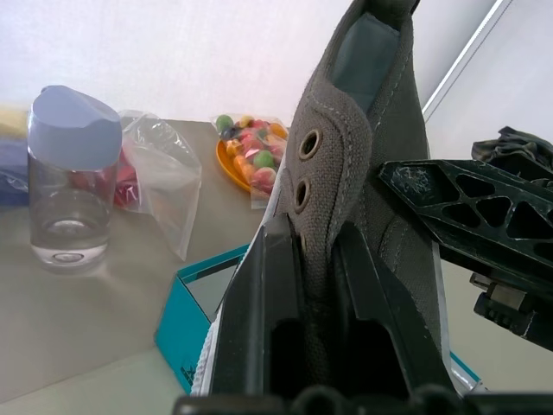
[request] depth check: pixel (416, 310) vs pixel (101, 195), which is farther
[A] pixel (416, 310)
[B] pixel (101, 195)
[reply] [B] pixel (101, 195)
[request] depth check: pixel (409, 170) vs pixel (109, 157), which is farther
[A] pixel (409, 170)
[B] pixel (109, 157)
[reply] [B] pixel (109, 157)
[request] depth check: pixel (451, 86) vs pixel (308, 213), which is farther
[A] pixel (451, 86)
[B] pixel (308, 213)
[reply] [A] pixel (451, 86)
[request] Distance, pixel (101, 195) to pixel (416, 310)?
[A] 135 mm
[B] 551 mm
[C] 272 mm
[reply] [C] 272 mm
[request] Tell me the distance between the camera and pixel (486, 121).
[A] 434 mm
[B] 215 mm
[C] 107 mm
[D] 874 mm
[reply] [D] 874 mm
[request] Give the 3D distance separating pixel (308, 213) and pixel (486, 121).
[A] 649 mm
[B] 990 mm
[C] 279 mm
[D] 425 mm
[reply] [B] 990 mm
[request] Distance from pixel (451, 86) to pixel (109, 157)?
[A] 2894 mm
[B] 5044 mm
[C] 1661 mm
[D] 953 mm
[reply] [D] 953 mm
